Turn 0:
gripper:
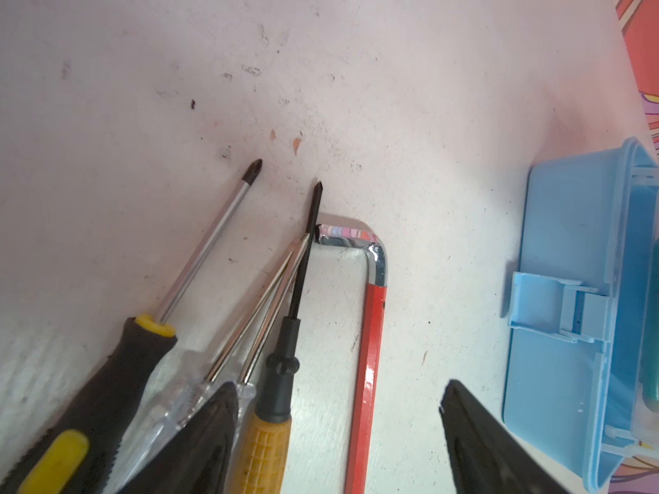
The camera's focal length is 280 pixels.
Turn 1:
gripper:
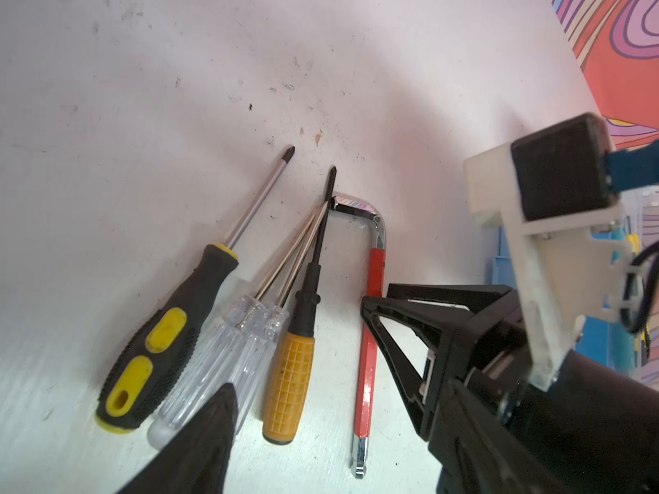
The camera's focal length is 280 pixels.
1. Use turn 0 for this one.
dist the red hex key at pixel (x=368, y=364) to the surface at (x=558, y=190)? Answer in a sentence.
The distance of the red hex key at pixel (x=368, y=364) from the surface at (x=558, y=190) is about 0.221 m.
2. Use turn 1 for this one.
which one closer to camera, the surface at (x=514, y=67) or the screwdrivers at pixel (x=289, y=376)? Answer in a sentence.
Depth-wise, of the surface at (x=514, y=67) and the screwdrivers at pixel (x=289, y=376), the nearer is the screwdrivers at pixel (x=289, y=376).
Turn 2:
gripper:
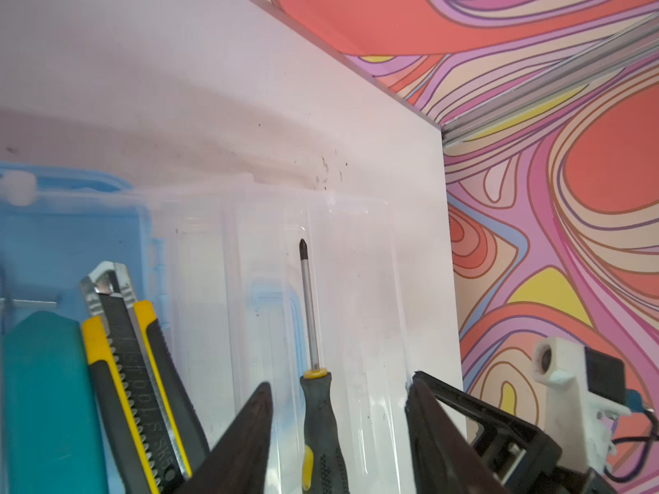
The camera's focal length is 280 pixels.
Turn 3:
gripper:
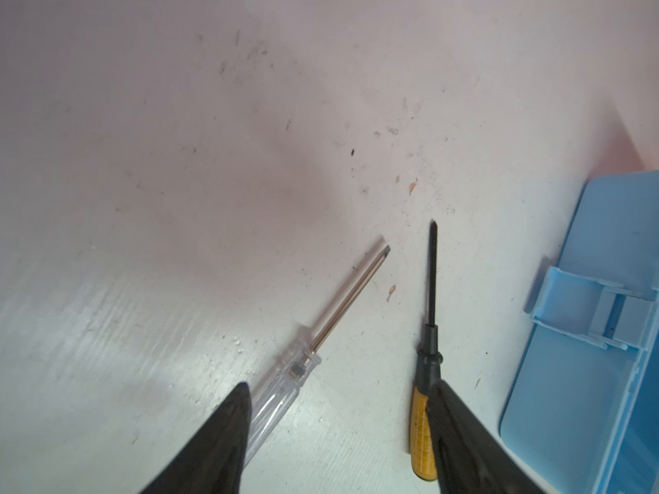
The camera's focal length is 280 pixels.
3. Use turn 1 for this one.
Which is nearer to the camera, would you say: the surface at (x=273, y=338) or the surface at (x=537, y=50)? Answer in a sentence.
Looking at the surface at (x=273, y=338) and the surface at (x=537, y=50), what sits nearer the lens is the surface at (x=273, y=338).
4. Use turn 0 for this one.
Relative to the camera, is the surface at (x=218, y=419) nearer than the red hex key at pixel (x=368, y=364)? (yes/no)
Yes.
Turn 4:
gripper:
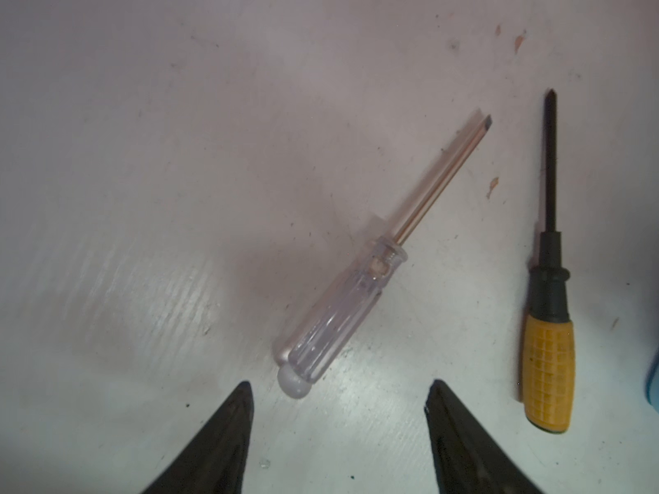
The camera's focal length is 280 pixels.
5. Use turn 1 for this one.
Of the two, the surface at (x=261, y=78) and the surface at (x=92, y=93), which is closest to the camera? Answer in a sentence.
Depth-wise, of the surface at (x=261, y=78) and the surface at (x=92, y=93), the nearer is the surface at (x=92, y=93).
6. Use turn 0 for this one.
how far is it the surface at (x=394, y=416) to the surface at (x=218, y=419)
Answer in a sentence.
The estimated distance from the surface at (x=218, y=419) to the surface at (x=394, y=416) is 0.147 m.
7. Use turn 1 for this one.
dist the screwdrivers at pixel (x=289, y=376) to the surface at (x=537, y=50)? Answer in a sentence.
Measured in 3D, the distance from the screwdrivers at pixel (x=289, y=376) to the surface at (x=537, y=50) is 0.503 m.
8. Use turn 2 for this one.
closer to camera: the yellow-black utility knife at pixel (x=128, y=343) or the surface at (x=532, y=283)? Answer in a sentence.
Measured from the camera, the closer of the yellow-black utility knife at pixel (x=128, y=343) and the surface at (x=532, y=283) is the yellow-black utility knife at pixel (x=128, y=343).
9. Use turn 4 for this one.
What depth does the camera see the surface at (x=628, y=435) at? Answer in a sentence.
The distance from the camera to the surface at (x=628, y=435) is 0.181 m.
